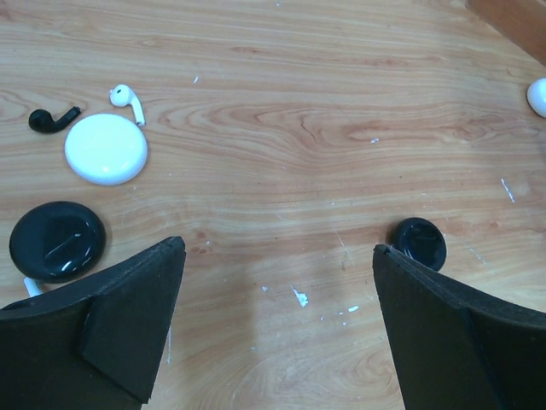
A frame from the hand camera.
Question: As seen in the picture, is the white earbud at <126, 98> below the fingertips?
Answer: Nope.

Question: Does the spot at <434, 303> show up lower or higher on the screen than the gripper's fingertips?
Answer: In the 2D image, the spot at <434, 303> appears lower than the gripper's fingertips.

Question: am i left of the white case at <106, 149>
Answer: nope

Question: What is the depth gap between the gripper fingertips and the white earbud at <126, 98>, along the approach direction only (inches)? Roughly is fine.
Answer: The forward distance from the fingertips along the gripper's pointing direction to the white earbud at <126, 98> is 5 in.

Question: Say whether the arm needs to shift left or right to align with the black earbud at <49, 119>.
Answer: Aligning the TCP with the black earbud at <49, 119> requires a shift to the left.

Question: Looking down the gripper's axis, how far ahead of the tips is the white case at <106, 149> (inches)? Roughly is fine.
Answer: The along-axis distance from the fingertips to the white case at <106, 149> works out to 3 in.

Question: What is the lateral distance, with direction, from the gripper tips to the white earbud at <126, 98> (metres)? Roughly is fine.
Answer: The off-center distance of the white earbud at <126, 98> from the gripper centerline is 0.11 m left.

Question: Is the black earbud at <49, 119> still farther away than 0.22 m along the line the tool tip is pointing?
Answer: nope

